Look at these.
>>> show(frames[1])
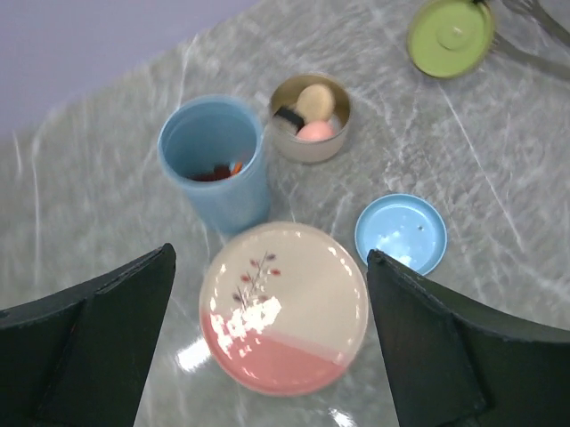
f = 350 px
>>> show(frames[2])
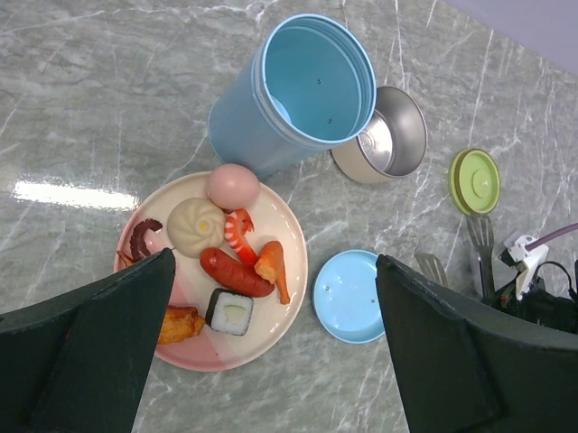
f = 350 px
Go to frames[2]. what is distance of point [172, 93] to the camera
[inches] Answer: 15
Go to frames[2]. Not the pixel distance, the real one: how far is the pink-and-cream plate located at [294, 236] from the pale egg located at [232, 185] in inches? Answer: 4
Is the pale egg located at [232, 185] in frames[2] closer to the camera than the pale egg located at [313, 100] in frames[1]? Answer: Yes
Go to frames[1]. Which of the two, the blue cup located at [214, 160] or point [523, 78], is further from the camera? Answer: point [523, 78]
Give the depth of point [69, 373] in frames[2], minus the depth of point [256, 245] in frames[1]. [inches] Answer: -15
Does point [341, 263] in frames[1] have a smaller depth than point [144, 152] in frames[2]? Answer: No
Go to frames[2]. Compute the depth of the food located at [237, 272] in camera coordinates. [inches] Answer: 14
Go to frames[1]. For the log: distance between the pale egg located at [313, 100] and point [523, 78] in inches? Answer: 14
